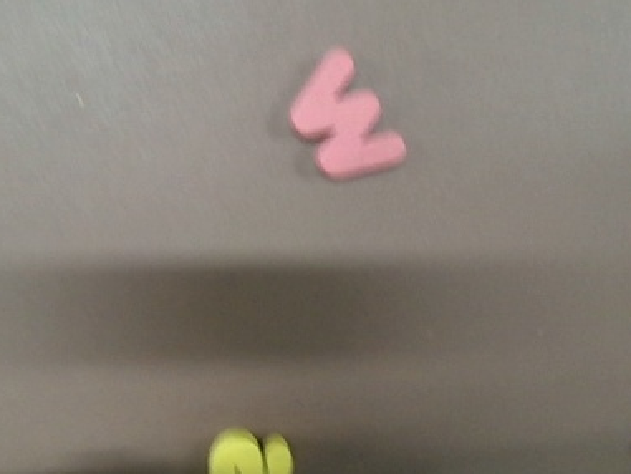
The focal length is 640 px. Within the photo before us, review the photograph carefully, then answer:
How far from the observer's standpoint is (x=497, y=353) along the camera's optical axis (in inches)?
8.34

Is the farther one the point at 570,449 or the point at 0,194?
the point at 570,449

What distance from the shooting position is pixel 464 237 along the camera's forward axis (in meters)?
0.205

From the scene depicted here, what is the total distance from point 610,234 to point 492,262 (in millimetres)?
41

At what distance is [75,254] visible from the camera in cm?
18.1

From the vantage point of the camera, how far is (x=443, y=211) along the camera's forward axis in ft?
0.663

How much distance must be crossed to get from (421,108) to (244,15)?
0.192ft

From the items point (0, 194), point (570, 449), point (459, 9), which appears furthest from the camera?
point (570, 449)

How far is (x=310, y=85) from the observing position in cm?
18.3

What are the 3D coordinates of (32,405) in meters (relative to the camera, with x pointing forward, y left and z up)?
(0.183, 0.085, -0.050)

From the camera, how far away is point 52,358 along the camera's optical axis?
0.183 m

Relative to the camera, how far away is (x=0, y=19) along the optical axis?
0.558ft

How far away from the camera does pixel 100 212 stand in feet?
0.594

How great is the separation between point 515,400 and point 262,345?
3.43 inches

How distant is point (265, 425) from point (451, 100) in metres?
0.115

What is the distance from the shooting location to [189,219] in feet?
0.612

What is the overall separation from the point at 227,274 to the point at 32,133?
0.068m

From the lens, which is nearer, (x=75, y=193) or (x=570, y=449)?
(x=75, y=193)

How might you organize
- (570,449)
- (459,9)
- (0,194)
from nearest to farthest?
(0,194)
(459,9)
(570,449)

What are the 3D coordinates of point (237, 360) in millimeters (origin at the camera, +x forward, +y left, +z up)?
(195, 24, -38)

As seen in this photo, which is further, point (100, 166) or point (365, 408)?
point (365, 408)

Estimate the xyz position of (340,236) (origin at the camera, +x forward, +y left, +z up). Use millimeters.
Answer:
(197, -7, 0)

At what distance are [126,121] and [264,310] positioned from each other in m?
0.068
